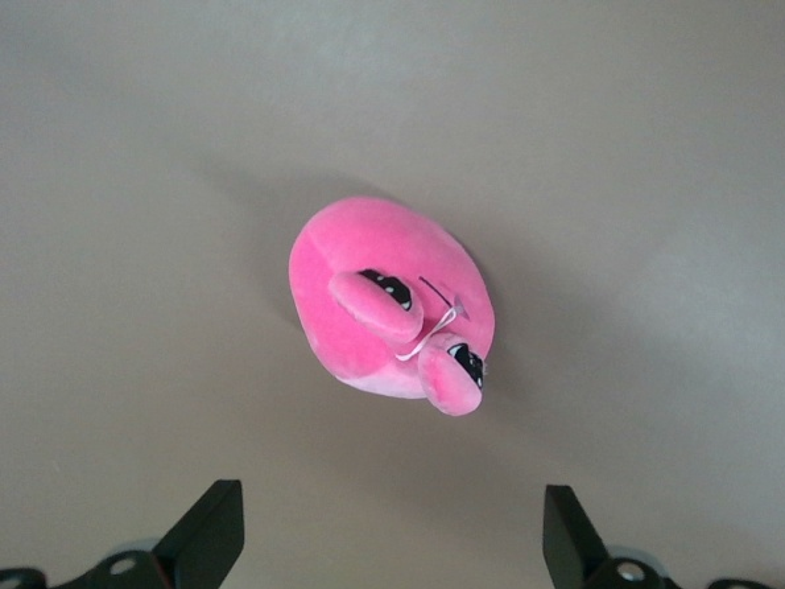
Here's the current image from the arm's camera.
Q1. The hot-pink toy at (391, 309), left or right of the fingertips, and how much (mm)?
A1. Left: 11 mm

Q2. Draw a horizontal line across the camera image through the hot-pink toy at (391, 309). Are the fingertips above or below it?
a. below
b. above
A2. a.

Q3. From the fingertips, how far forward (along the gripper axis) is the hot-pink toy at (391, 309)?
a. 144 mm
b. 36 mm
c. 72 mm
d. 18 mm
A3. a.

